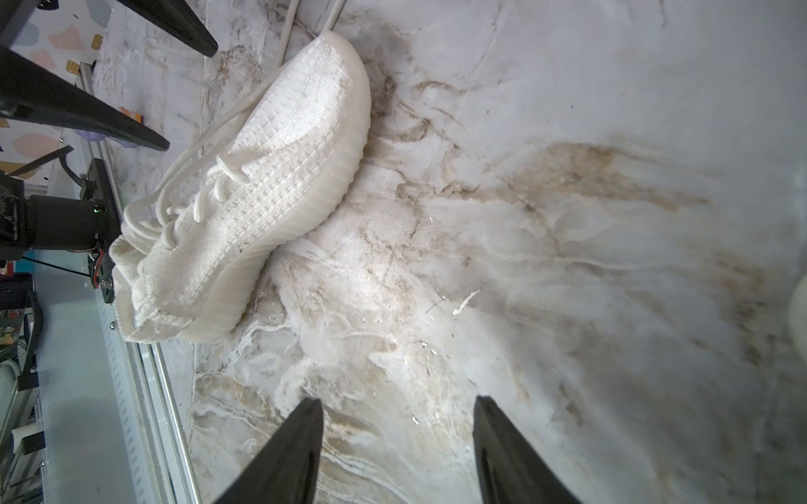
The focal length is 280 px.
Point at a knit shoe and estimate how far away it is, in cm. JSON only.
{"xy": [189, 258], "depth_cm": 17.4}
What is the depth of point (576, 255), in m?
0.12
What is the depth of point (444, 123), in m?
0.15
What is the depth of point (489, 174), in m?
0.14
